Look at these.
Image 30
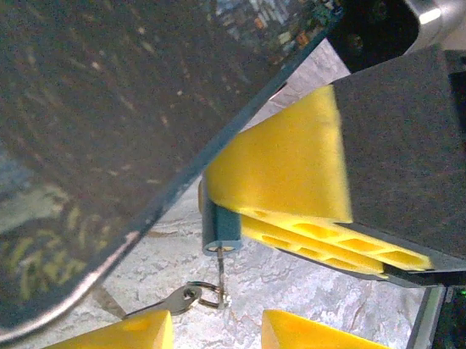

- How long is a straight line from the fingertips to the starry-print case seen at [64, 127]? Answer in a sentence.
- Measured at the fingertips, my distance to the starry-print case seen at [64, 127] is 73 mm.
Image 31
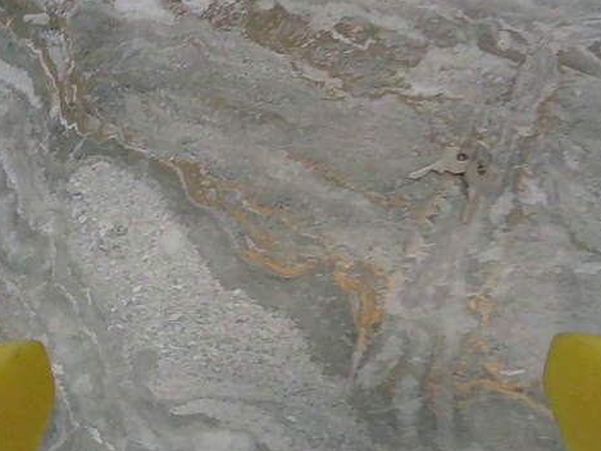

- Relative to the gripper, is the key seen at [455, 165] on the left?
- no
